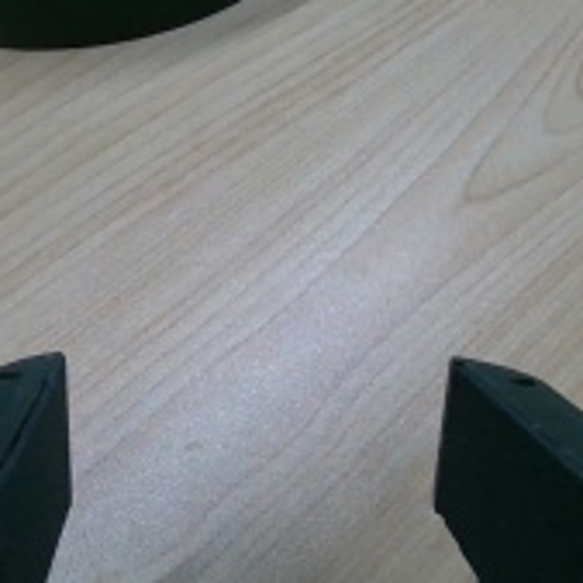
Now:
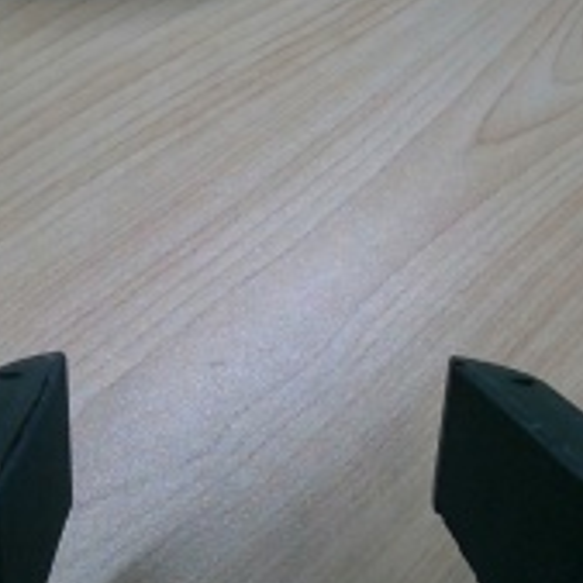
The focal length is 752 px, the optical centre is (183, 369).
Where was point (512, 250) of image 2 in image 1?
[499, 316]
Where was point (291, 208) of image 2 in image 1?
[272, 276]
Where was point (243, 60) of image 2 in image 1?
[226, 117]
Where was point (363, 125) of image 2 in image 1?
[348, 184]
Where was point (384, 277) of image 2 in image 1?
[367, 349]
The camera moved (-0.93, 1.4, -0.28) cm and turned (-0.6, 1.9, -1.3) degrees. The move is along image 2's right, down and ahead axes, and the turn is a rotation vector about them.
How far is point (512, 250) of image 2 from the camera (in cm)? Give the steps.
Match in image 1: (499, 316)
Lens distortion: small
With the camera's turn undone = (499, 316) rotated by (0.6, -1.9, 1.3) degrees = (471, 316)
Disparity in y = 316 − 250 = 66 px
Pixels from centre = 316 − 369 = -53 px
Depth = (focal length × move down − pixels from centre × move ahead) ÷ disparity = (752 × 1.4 − (-53) × (-0.28)) ÷ 66 = (1052.8 − 14.84) ÷ 66 = 1037.96 ÷ 66 = 15.7 cm
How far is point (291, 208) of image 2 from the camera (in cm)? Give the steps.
Match in image 1: (272, 276)
Lens distortion: small
With the camera's turn undone = (272, 276) rotated by (0.6, -1.9, 1.3) degrees = (249, 270)
Disparity in y = 270 − 208 = 62 px
Pixels from centre = 270 − 369 = -99 px
Depth = (focal length × move down − pixels from centre × move ahead) ÷ disparity = (752 × 1.4 − (-99) × (-0.28)) ÷ 62 = (1052.8 − 27.72) ÷ 62 = 1025.08 ÷ 62 = 16.5 cm
